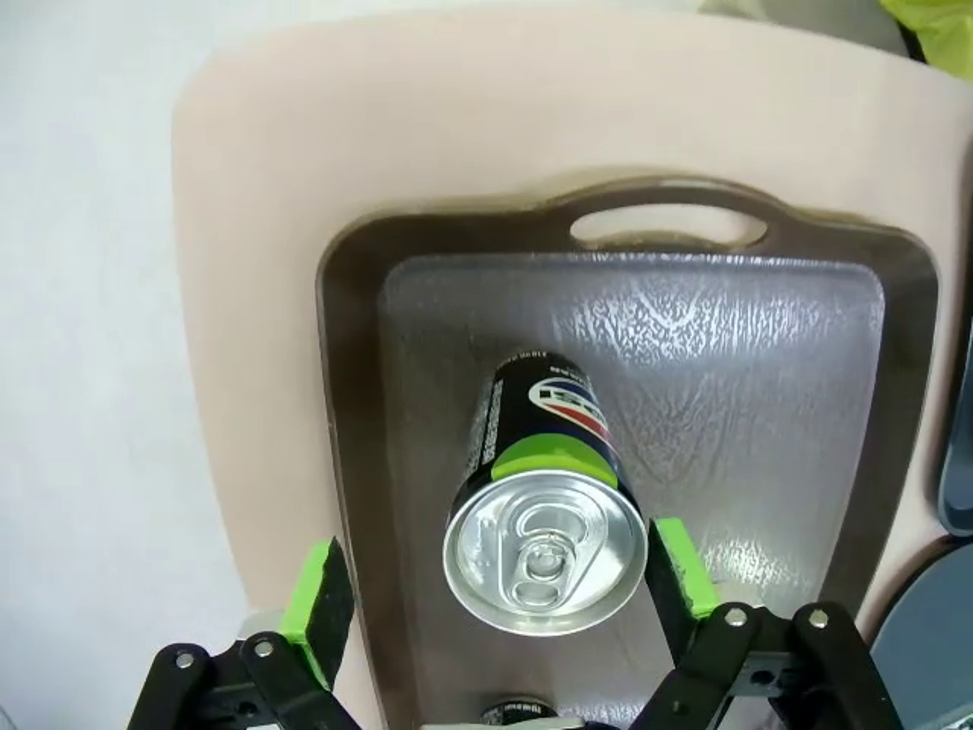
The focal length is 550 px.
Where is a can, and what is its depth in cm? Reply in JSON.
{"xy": [545, 546], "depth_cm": 13.1}
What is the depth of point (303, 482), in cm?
26.4
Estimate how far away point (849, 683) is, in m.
0.07
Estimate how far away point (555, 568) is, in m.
0.13
